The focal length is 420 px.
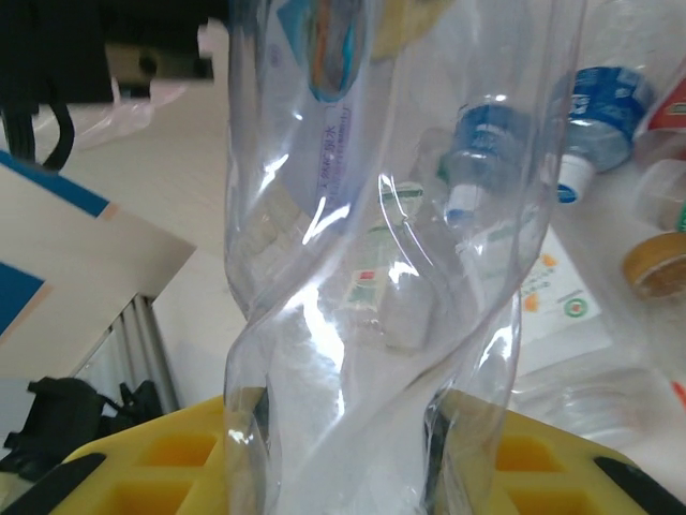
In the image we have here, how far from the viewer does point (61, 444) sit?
378 millimetres

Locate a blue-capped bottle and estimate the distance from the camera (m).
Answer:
[600,107], 0.275 m

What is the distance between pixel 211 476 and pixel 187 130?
1.263ft

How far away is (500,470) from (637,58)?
1.083ft

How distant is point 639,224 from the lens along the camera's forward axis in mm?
278

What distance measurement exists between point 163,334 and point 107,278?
0.548ft

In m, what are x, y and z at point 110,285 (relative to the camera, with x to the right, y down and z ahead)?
(-0.376, 0.047, 0.684)

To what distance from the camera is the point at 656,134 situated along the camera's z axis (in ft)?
0.799

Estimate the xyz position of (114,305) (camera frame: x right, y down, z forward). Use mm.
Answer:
(-380, 80, 701)

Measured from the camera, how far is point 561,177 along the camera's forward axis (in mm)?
285

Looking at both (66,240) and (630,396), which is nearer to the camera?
(630,396)

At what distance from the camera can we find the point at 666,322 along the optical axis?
0.243 meters

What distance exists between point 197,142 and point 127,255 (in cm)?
35.7

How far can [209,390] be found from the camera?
46.6cm

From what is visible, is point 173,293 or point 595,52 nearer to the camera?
point 595,52

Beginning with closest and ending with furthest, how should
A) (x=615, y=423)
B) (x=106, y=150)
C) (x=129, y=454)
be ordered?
(x=129, y=454)
(x=615, y=423)
(x=106, y=150)

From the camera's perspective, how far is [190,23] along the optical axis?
0.128 m

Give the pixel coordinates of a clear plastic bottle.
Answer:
[375,215]

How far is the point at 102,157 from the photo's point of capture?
1.247 ft
